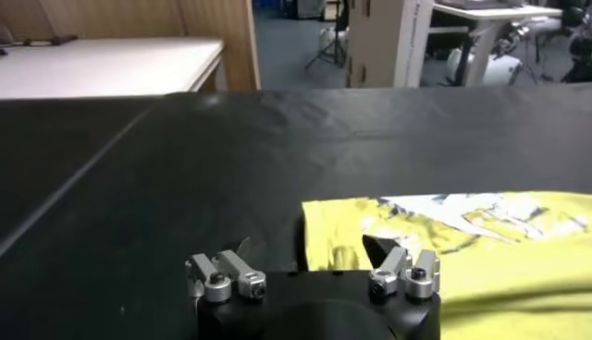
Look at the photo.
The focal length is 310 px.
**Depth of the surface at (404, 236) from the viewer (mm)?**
278 millimeters

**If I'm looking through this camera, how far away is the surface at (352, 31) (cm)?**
159.7 centimeters

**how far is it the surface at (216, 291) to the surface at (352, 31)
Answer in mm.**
1687 millimeters

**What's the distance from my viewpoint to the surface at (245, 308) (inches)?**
5.6 inches

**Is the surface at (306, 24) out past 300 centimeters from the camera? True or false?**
true

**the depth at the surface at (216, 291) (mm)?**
147 millimeters

